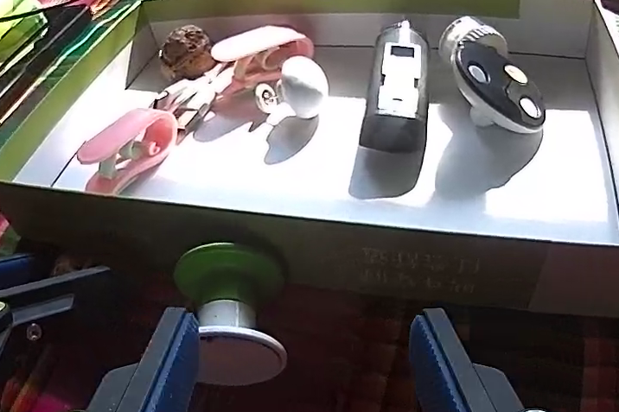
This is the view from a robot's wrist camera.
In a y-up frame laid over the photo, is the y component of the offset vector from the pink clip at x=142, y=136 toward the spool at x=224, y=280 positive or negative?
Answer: negative
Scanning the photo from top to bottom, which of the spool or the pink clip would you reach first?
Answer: the pink clip
